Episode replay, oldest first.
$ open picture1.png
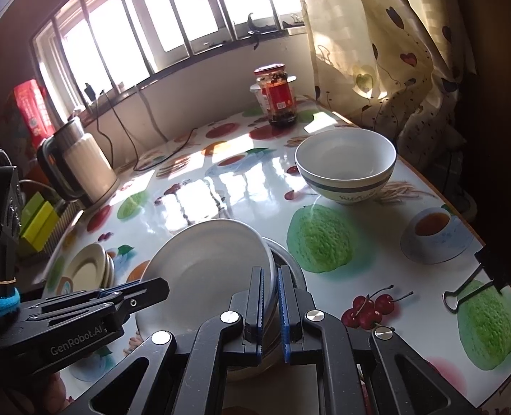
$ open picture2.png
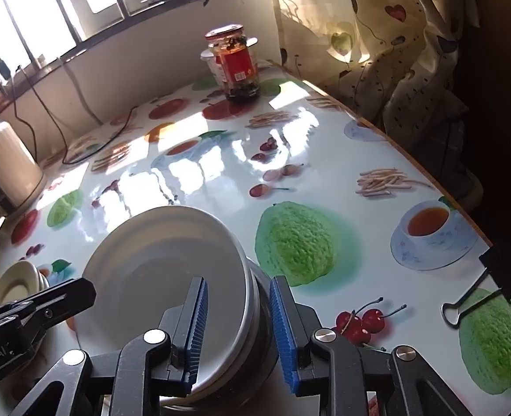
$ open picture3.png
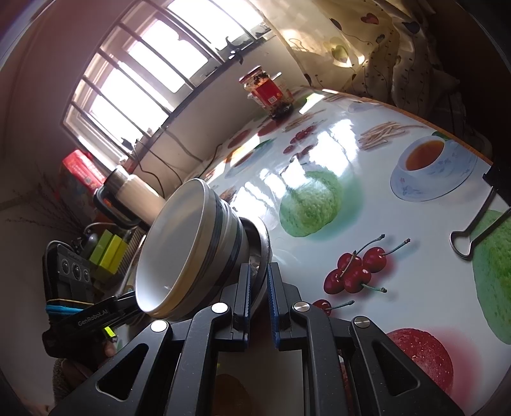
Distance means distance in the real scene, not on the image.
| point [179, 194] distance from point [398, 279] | 186 millimetres |
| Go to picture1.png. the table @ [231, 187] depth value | 336 millimetres |
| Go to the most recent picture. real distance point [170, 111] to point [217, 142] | 233 millimetres |
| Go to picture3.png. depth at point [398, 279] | 92 millimetres |
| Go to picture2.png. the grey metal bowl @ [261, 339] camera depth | 137 millimetres |
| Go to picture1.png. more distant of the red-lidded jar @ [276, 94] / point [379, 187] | the red-lidded jar @ [276, 94] |
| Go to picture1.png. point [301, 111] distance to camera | 505 millimetres |
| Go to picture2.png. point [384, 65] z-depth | 468 millimetres |
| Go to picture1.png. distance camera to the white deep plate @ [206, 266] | 165 millimetres |
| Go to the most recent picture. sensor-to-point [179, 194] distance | 171 millimetres |
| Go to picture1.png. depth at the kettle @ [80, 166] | 412 millimetres |
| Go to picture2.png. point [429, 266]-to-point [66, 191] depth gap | 214 millimetres |
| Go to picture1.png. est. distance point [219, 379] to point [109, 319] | 68 millimetres |
